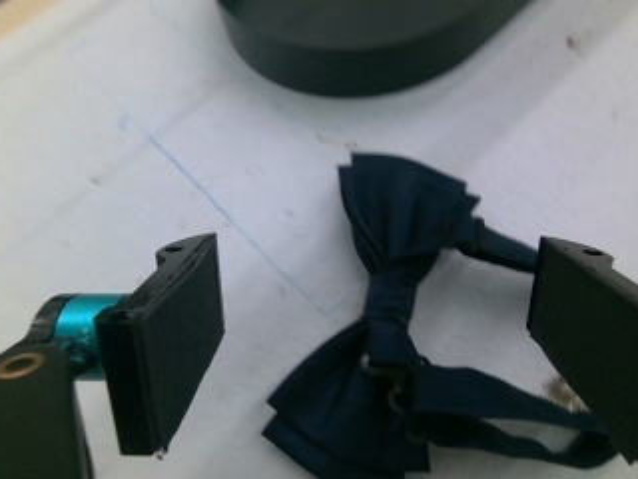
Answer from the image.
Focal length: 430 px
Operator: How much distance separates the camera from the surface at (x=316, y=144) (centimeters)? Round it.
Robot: 20 cm
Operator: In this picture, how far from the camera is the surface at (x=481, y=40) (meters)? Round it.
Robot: 0.20 m
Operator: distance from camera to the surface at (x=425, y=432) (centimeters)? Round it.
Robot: 13 cm
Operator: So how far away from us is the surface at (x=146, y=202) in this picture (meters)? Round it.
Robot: 0.20 m
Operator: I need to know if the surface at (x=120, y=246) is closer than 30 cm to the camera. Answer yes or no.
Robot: yes
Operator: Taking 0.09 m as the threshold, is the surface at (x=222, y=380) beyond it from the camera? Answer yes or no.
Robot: yes
